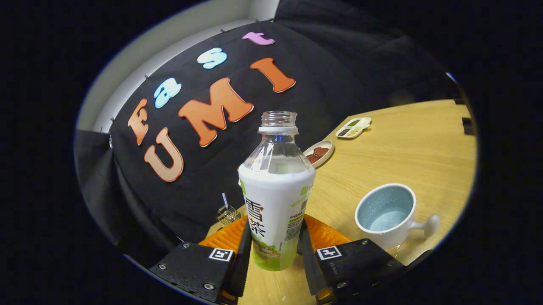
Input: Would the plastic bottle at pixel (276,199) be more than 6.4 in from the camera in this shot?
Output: No
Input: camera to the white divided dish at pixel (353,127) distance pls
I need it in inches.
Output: About 18.9 in
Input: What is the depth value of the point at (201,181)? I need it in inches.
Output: About 25.0 in
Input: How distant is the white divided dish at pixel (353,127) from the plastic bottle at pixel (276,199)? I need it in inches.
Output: About 21.0 in
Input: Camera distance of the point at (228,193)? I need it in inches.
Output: About 26.1 in
